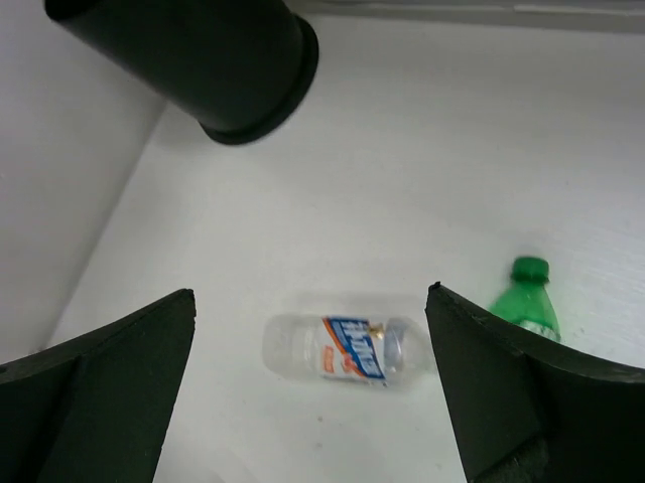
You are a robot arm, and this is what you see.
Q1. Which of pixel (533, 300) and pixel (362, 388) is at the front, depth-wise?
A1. Pixel (533, 300) is closer to the camera.

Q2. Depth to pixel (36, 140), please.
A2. I'd estimate 61.1 centimeters.

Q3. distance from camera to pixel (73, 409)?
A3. Pixel (73, 409) sits about 7.7 centimeters away.

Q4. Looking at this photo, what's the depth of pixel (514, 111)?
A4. That's 41.7 centimeters.

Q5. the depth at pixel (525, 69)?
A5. Somewhere near 42.3 centimeters.

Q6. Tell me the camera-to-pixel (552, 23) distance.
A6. The depth is 42.3 centimeters.

